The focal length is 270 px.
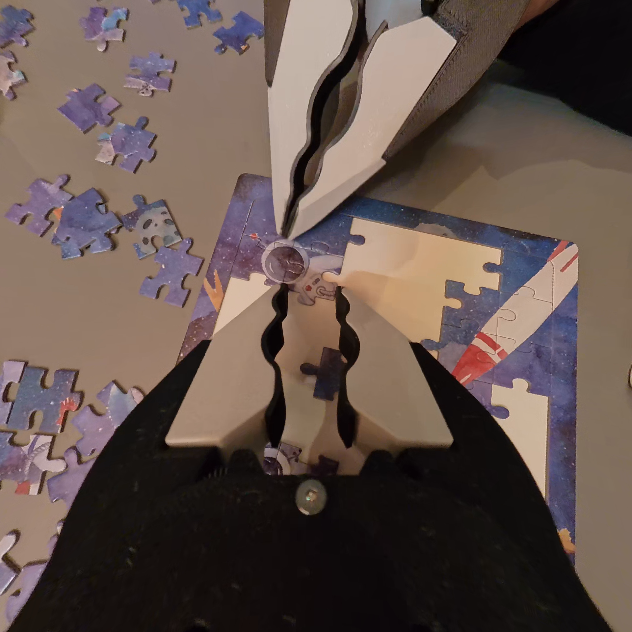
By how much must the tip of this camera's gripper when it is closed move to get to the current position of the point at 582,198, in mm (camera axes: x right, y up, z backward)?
(174, 62, -20)

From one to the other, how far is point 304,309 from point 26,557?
17.8 cm

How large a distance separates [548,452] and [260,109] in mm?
272

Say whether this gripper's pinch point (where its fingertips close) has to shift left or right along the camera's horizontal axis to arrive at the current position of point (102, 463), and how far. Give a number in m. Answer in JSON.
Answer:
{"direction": "left", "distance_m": 0.047}

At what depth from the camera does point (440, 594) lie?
0.039 metres

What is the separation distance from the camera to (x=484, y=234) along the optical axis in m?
0.166

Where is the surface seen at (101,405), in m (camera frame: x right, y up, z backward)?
(-0.115, -0.048, -0.141)

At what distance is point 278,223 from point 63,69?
0.662ft

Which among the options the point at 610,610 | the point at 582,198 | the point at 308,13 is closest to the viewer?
the point at 308,13

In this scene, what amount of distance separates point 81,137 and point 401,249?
0.221m

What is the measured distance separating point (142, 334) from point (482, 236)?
0.211 meters

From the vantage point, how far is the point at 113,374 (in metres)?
0.145

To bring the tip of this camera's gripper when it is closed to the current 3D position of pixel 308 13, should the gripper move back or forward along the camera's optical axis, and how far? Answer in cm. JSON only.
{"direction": "back", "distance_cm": 5.5}

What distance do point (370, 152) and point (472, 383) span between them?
12.9 cm

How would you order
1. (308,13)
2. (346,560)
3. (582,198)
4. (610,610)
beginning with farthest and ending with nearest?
(582,198) > (610,610) > (308,13) > (346,560)

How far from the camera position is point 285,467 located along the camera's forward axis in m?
0.135

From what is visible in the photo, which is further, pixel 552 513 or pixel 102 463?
pixel 552 513

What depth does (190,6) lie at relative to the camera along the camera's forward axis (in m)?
0.200

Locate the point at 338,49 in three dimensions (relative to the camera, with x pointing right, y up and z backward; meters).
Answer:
(0.009, 0.101, -0.101)

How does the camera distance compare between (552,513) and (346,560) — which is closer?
(346,560)

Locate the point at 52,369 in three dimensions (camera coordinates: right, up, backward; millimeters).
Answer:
(-144, -29, -145)

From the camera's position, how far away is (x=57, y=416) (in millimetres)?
138

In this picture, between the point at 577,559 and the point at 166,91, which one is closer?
the point at 577,559

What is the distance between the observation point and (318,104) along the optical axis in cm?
11.6

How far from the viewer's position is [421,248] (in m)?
0.164

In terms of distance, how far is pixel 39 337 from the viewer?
0.483 ft

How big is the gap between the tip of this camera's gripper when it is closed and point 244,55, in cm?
18.7
